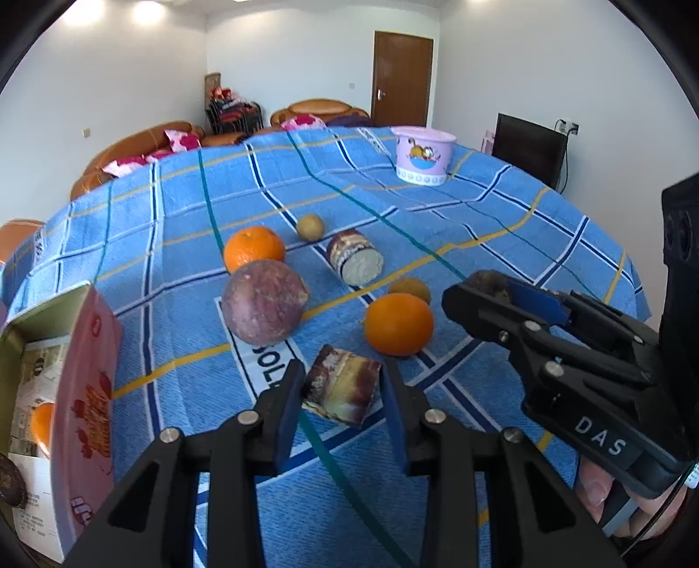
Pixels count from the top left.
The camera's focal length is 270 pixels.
(1) Depth of the spot at x=316, y=236 from the viewer?
Solution: 23.1 centimeters
(2) Depth of the spot at x=478, y=406 from the viewer?
Solution: 12.5 centimeters
(3) Depth of the spot at x=147, y=124 from the viewer?
Solution: 188.8 centimeters
(4) Depth of the spot at x=460, y=159 from the viewer?
Solution: 39.0 centimeters
